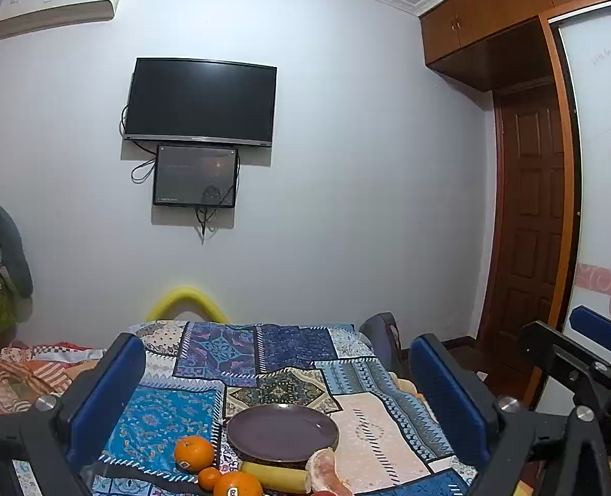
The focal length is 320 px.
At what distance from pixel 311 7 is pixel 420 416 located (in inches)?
80.61

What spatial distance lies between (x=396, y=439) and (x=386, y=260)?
1446mm

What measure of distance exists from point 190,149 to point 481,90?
2221 mm

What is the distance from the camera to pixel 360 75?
167.7 centimetres

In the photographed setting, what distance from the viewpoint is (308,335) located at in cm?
88.8

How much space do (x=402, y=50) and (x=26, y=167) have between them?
7.786ft

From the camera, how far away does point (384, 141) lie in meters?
1.774

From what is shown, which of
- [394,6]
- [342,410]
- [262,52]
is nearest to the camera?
[342,410]

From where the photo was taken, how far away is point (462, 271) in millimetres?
2130

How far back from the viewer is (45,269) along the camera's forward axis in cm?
122.0

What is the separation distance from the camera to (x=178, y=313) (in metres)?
1.478

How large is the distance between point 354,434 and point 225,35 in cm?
180.5

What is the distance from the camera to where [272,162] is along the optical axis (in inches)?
61.87

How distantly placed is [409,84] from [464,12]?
65.4cm

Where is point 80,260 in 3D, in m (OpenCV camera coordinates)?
(-1.118, 0.067, 1.293)

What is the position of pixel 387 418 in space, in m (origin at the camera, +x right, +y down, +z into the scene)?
(0.169, 0.338, 0.553)

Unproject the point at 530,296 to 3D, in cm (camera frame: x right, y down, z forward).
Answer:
(154.0, 33.0, 174.1)

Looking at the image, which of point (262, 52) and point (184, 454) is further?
point (262, 52)

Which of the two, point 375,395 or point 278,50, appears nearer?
point 375,395

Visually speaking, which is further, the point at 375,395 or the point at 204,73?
the point at 204,73

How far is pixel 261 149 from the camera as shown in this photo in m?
1.545

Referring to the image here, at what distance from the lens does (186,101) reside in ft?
4.328

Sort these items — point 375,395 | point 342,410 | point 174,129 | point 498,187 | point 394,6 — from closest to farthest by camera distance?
point 342,410 < point 375,395 < point 174,129 < point 394,6 < point 498,187
